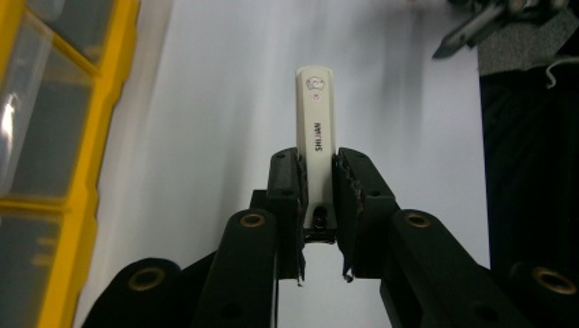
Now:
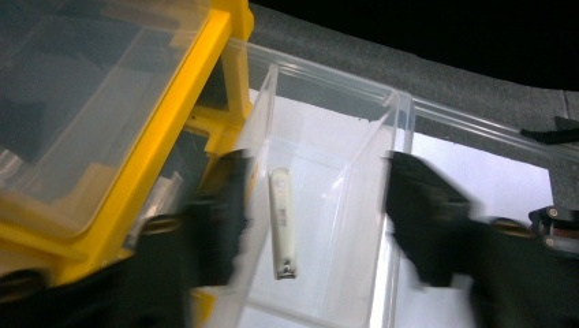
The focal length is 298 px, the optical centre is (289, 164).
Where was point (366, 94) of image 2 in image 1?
out of view
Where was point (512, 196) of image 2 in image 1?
out of view
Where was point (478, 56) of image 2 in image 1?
out of view
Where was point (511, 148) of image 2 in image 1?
out of view
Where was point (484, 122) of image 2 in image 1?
out of view
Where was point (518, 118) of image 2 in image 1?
out of view
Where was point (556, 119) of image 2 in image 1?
out of view
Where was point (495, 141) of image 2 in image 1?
out of view
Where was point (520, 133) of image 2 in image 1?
out of view
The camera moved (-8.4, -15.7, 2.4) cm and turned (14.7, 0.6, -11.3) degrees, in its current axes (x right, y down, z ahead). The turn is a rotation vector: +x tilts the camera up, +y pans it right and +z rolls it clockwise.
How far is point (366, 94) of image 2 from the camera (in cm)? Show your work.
Same point in image 1: out of view, so can't triangulate
Depth ≈ 16.1 cm
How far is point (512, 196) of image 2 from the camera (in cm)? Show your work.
Same point in image 1: out of view, so can't triangulate
Depth ≈ 35.6 cm
